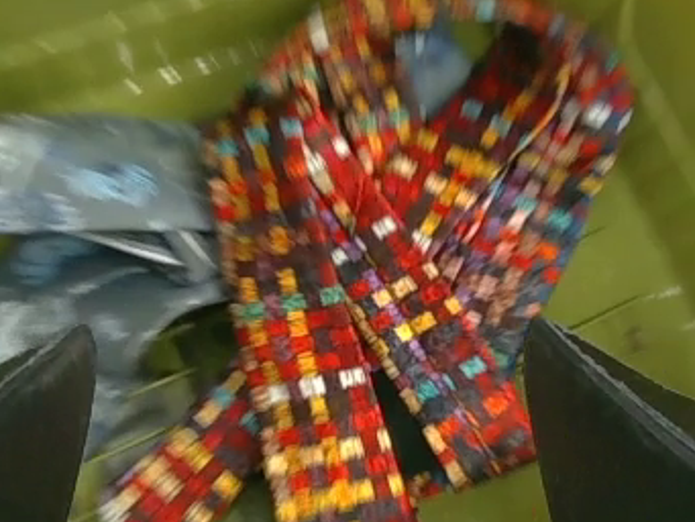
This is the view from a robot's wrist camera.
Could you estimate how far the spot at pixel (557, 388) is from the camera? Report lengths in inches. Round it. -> 5 inches
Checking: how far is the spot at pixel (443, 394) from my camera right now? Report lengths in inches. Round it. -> 10 inches
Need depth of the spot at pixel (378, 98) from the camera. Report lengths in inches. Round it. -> 12 inches
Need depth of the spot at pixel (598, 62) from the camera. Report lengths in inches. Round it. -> 12 inches
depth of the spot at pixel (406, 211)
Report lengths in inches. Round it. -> 11 inches
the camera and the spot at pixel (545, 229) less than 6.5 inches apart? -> no
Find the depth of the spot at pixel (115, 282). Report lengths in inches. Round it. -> 10 inches
